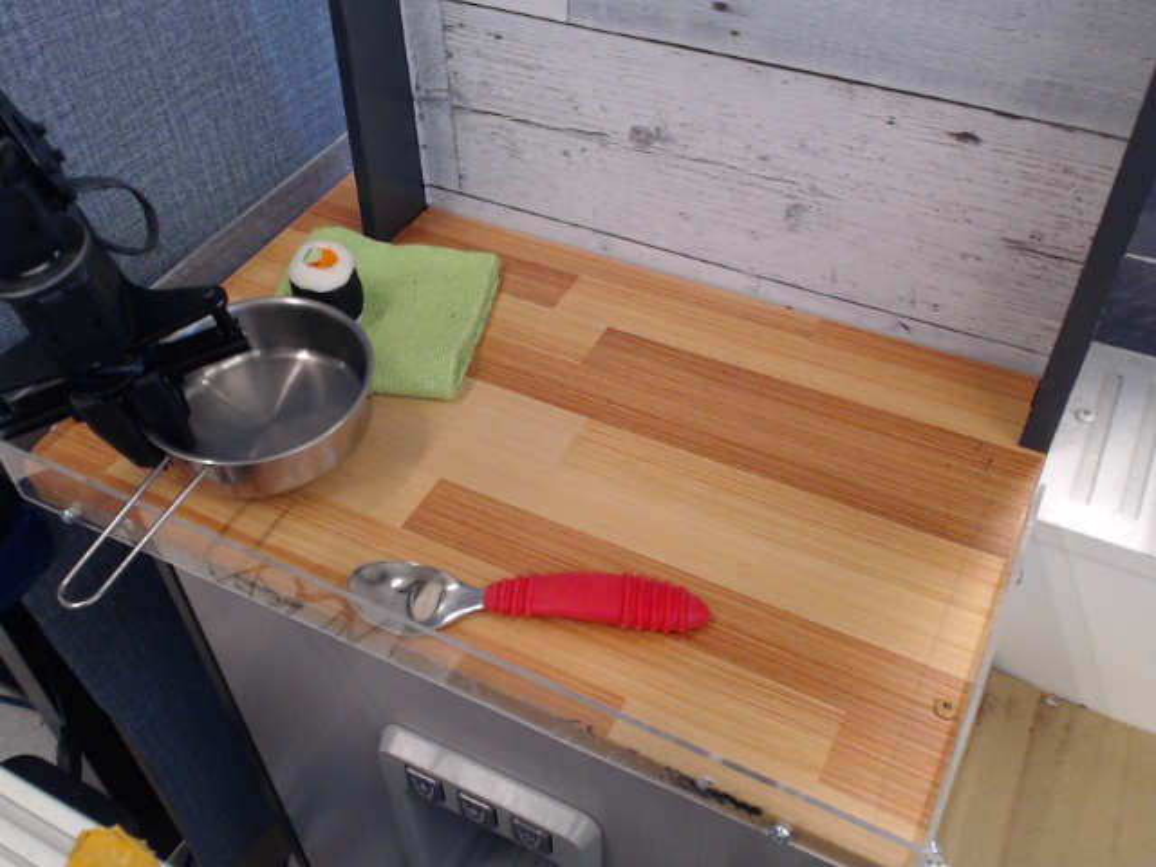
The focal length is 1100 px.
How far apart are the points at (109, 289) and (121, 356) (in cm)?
2.5
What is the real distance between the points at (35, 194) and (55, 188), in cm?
0.6
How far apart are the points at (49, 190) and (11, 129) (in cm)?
3.3
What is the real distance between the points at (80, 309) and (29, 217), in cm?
4.1
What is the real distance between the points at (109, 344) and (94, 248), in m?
0.04
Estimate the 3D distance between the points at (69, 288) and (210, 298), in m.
0.05
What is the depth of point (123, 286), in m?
0.43
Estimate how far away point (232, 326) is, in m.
0.43
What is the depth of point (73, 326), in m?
0.40
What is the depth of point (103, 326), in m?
0.40
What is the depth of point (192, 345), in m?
0.43
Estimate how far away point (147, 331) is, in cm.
41.6
